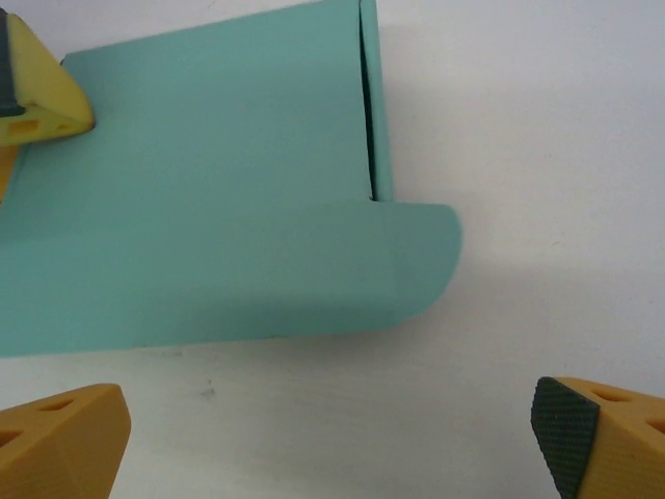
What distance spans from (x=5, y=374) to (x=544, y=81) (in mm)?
269

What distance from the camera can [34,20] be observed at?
0.854 ft

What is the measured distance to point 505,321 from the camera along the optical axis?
0.15 metres

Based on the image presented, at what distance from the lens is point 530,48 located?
19.7 centimetres

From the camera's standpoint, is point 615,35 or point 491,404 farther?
point 615,35

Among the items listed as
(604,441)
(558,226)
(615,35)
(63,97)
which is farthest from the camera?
(615,35)

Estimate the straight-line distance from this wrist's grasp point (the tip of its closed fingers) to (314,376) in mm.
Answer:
58

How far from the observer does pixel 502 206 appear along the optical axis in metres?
0.17

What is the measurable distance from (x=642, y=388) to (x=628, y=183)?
0.263 ft

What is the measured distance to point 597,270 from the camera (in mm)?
151

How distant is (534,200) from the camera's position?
6.52 inches

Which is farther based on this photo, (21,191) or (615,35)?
(615,35)

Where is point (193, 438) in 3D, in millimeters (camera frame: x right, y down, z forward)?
(-51, 69, 147)

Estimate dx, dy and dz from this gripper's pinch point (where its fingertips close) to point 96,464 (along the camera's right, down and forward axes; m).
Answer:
(-0.051, 0.010, -0.009)

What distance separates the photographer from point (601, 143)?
0.17 meters

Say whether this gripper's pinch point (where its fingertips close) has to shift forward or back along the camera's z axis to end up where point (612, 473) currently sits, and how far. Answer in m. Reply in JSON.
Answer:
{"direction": "back", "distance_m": 0.020}

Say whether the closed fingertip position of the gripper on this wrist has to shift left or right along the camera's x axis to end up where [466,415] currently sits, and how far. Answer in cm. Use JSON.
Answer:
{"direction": "right", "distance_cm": 4.4}

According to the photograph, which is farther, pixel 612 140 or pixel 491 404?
pixel 612 140

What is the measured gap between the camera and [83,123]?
14.9cm

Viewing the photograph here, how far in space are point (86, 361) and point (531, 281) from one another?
179 mm

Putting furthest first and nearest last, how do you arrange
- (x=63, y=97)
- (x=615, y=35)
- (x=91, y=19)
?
(x=91, y=19)
(x=615, y=35)
(x=63, y=97)

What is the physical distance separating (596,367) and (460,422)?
0.05m

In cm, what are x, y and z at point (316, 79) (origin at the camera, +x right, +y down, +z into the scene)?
(-0.7, -6.1, 14.6)

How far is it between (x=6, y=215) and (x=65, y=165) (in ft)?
0.09

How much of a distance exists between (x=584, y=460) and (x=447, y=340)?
0.224ft

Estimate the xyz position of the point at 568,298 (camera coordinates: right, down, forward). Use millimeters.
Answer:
(86, 18, 149)

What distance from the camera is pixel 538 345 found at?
0.14 meters
